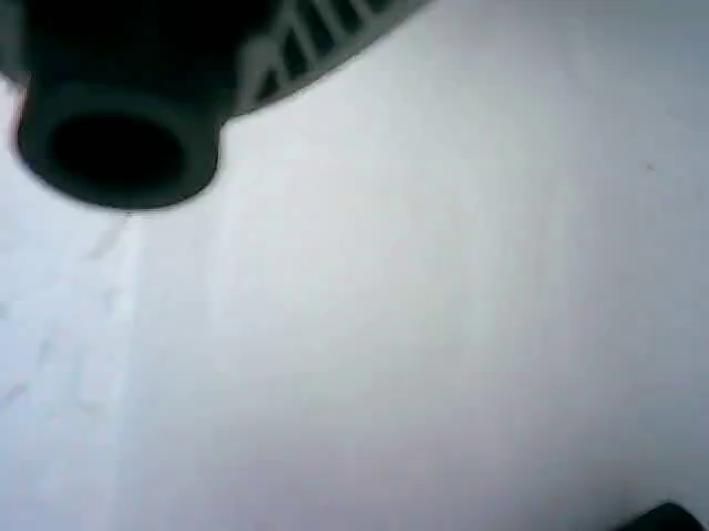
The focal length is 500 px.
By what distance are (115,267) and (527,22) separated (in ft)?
0.69

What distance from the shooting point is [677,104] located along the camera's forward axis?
8.56 inches

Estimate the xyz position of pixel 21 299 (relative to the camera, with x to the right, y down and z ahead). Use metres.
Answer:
(-0.159, 0.015, 0.231)

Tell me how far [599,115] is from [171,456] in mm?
251

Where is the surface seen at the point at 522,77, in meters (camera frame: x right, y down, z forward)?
(0.067, -0.081, 0.216)

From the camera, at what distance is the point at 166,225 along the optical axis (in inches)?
8.89

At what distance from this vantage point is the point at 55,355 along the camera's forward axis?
23.4 cm

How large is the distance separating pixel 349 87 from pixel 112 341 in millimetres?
159

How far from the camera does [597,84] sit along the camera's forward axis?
0.710 feet

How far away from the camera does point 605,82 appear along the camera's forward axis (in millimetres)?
216

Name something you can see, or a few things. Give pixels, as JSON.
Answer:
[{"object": "sleeve", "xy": [116, 149]}]

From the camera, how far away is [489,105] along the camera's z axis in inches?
8.57

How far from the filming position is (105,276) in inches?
9.03

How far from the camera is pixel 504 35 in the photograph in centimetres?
21.3
